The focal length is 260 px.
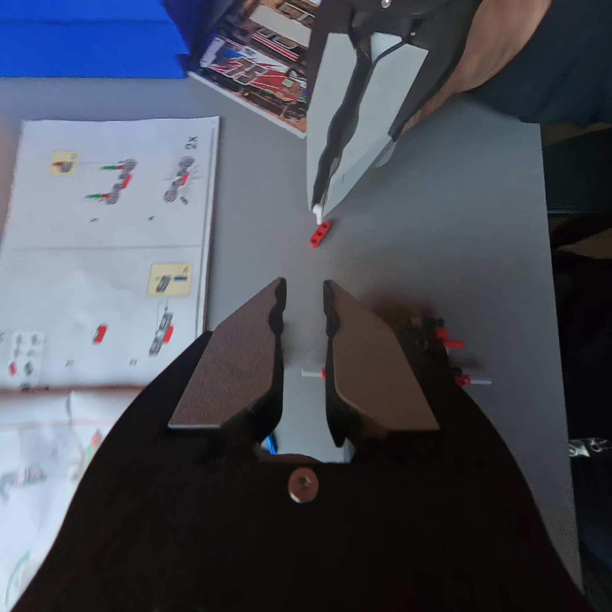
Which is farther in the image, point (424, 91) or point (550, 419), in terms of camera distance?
point (550, 419)

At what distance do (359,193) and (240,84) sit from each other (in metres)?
0.166

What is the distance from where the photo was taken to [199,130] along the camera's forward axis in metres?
0.247

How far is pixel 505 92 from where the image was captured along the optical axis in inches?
8.42

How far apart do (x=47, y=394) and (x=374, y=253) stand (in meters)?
0.286

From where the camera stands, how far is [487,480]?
5.4 centimetres

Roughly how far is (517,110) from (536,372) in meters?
0.224

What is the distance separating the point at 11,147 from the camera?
258 mm

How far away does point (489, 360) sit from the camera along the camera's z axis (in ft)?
0.659

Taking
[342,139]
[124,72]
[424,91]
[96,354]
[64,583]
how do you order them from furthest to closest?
[124,72]
[96,354]
[342,139]
[424,91]
[64,583]

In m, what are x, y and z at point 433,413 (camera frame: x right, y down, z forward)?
(0.033, 0.028, 0.067)

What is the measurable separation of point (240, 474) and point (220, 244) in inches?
8.22

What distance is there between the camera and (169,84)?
0.262 metres

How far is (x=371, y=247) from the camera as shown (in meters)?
0.221

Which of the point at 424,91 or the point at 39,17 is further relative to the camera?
the point at 39,17

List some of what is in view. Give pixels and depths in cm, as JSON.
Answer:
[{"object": "red beam", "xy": [320, 234], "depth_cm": 22.3}, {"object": "blue box", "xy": [89, 36], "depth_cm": 22.6}]

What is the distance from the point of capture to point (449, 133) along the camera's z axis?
0.772 ft

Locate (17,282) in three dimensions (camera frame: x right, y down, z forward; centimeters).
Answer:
(-25.6, -2.0, 22.7)
